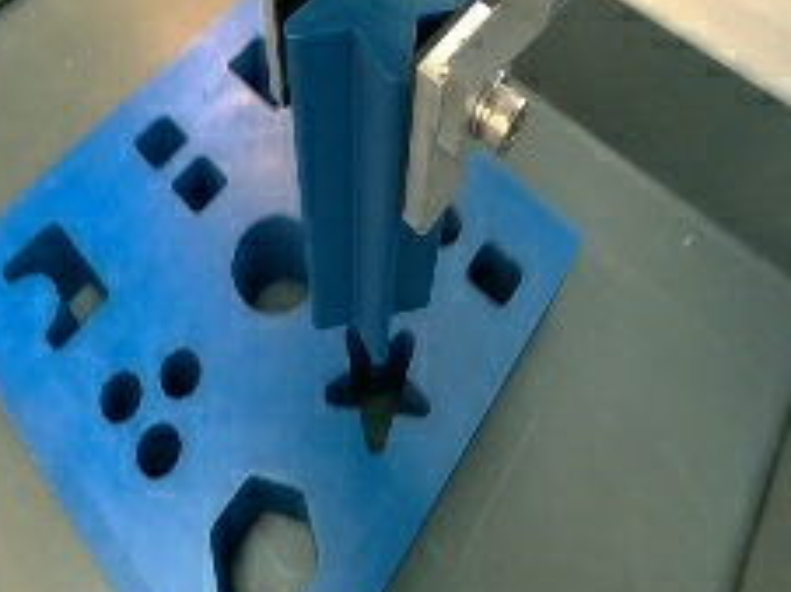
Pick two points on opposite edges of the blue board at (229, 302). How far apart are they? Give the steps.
Actual size: about 22.7 cm
Edges: (82, 144), (425, 514)
Size in pixels = sqrt((425 - 82)^2 + (514 - 144)^2) = 505 px
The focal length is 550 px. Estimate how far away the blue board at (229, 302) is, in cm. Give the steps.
Distance = focal length * actual size / size in pixels = 550 * 22.7 / 505 = 24.7 cm
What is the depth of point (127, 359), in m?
0.247
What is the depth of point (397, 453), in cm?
23.0
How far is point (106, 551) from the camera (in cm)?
21.4
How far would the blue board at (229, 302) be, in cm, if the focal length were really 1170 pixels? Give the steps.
Distance = focal length * actual size / size in pixels = 1170 * 22.7 / 505 = 52.6 cm
